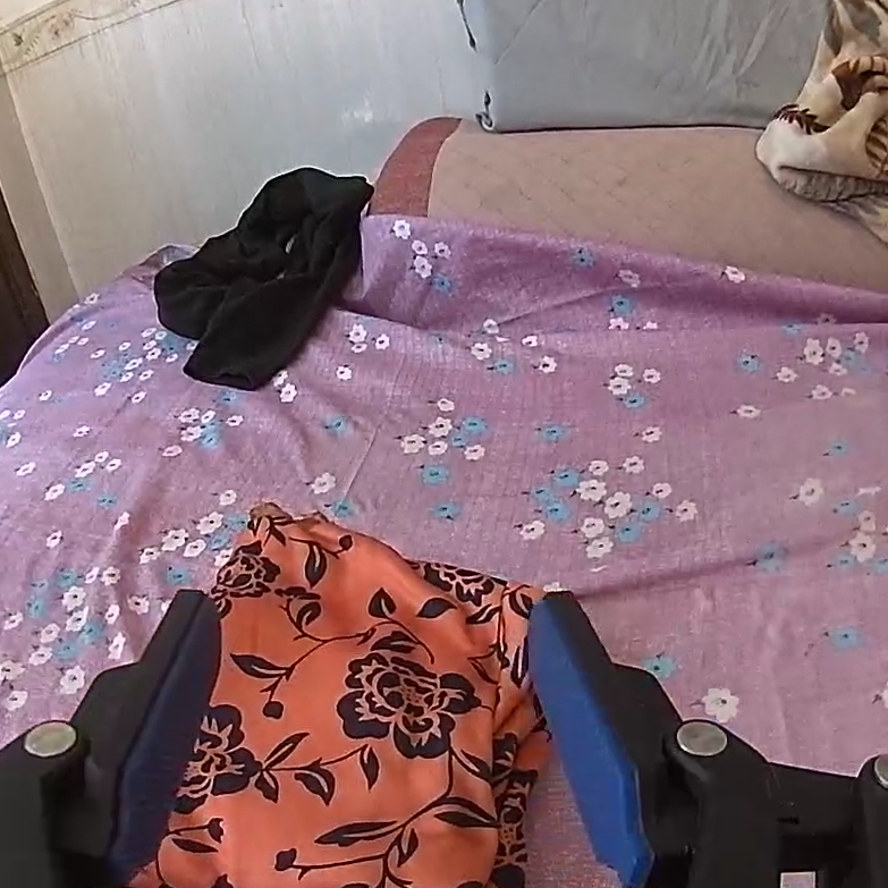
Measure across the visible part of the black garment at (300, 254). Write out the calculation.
True span ≈ 28.9 cm
Endpoints: (196, 340), (368, 200)
Span in the image = √((368 − 196)² + (340 − 200)²) = 222 px
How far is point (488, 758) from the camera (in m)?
0.296
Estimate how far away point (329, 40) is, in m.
0.986
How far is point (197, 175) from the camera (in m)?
1.207
